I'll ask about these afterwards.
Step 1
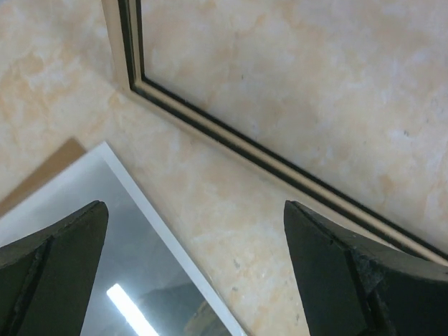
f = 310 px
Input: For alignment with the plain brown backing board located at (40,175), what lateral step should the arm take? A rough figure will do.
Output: With respect to the gripper tips, the lateral displacement of the plain brown backing board located at (40,175) is 17 centimetres left.
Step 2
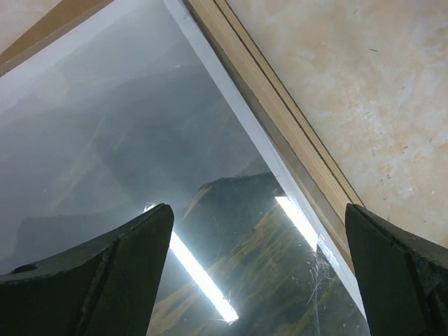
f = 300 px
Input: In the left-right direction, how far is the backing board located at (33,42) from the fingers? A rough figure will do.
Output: Measured sideways from the fingers, the position of the backing board located at (33,42) is 17 centimetres left.
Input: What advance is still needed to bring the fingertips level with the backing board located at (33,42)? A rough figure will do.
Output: Projected onto the approach axis, the distance from the fingertips to the backing board located at (33,42) comes to 14 centimetres.
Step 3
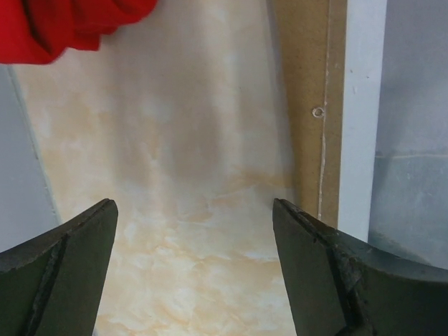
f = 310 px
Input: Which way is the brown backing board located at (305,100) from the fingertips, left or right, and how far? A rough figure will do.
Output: The arm's lateral step to align the jaws with the brown backing board located at (305,100) is 5 centimetres right.
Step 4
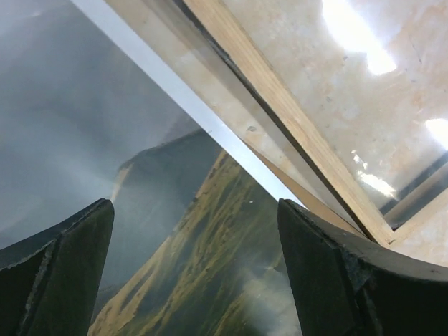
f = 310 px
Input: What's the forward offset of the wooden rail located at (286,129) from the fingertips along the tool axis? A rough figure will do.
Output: The forward offset of the wooden rail located at (286,129) from the gripper's fingertips along the gripper's pointing direction is 8 centimetres.
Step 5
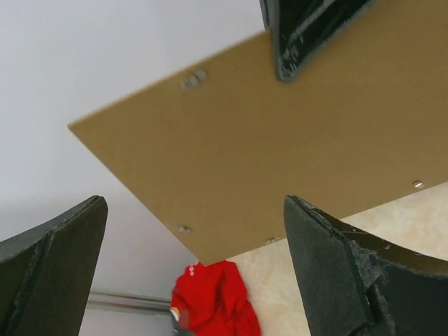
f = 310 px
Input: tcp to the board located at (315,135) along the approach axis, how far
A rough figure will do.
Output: The forward distance from the fingertips along the approach axis to the board located at (315,135) is 13 centimetres.
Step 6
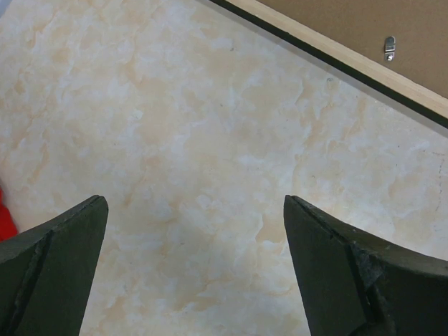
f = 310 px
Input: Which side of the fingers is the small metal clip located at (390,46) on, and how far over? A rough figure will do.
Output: Seen from the wrist camera, the small metal clip located at (390,46) is offset from the fingertips by 19 centimetres right.
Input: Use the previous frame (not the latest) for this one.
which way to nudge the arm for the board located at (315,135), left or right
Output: Compared with the jaws, the board located at (315,135) is off to the right.
